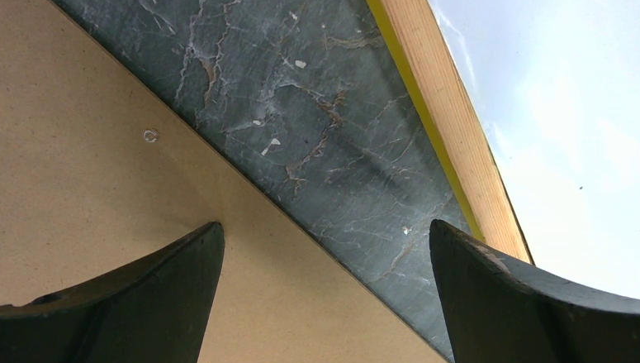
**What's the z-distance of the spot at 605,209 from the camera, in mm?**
Maybe 172 mm.

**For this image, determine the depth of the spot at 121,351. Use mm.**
Estimated at 76 mm.

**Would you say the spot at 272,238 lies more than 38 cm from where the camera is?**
no

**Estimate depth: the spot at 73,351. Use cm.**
Close to 6.2 cm.

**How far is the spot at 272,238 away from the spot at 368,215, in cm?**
The distance is about 4.5 cm.

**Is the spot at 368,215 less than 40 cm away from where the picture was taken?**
yes

